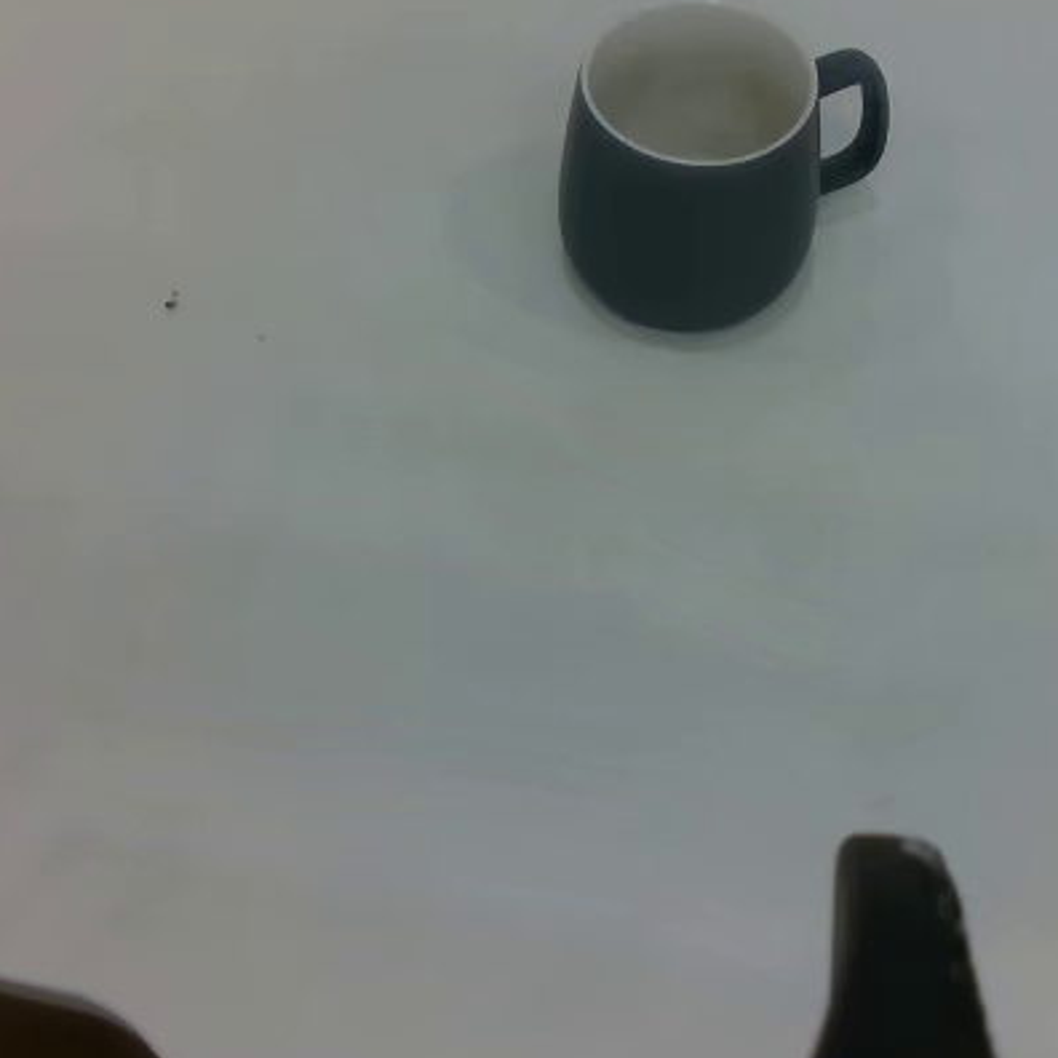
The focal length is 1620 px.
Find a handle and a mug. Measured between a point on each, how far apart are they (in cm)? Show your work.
Handle: pixel (842, 70), depth ≈ 60.1 cm
Mug: pixel (695, 169), depth ≈ 52.4 cm
Gap in the image plane ≈ 7.8 cm
Depth gap = 60.1 - 52.4 = 7.7 cm
Straight-line distance = sqrt(gap in the image plane^2 + depth gap^2) = sqrt(7.8^2 + 7.7^2) = 11.0 cm
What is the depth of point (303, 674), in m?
0.515
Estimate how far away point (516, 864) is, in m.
0.485
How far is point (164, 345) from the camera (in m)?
0.581
